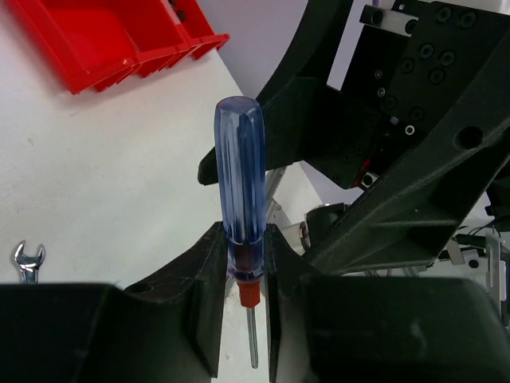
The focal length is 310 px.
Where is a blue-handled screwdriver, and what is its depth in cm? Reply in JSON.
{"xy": [239, 183], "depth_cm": 11.4}
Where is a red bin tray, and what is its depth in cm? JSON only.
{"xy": [119, 40], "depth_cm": 43.9}
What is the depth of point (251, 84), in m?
0.704
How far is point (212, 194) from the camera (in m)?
0.504
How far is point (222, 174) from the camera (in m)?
0.114
